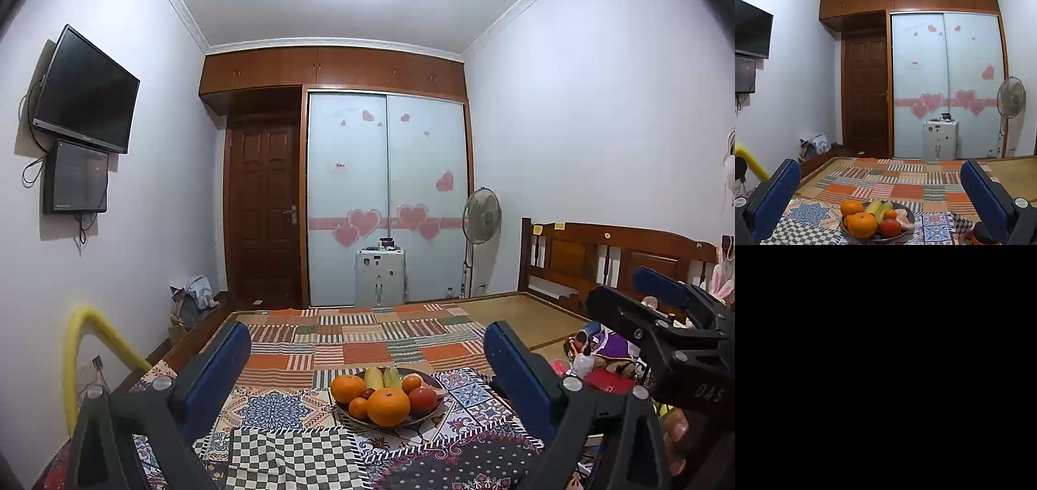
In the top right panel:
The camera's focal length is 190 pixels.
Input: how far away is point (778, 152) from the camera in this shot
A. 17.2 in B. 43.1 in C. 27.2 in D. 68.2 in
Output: D
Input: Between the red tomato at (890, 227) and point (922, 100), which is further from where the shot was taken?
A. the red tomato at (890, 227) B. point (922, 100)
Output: B
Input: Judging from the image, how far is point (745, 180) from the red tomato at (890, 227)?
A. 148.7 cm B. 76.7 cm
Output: A
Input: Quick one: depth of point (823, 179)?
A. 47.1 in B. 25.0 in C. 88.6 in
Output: A
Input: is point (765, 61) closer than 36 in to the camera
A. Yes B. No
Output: B
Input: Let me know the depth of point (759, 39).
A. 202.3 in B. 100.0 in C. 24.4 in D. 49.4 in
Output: D
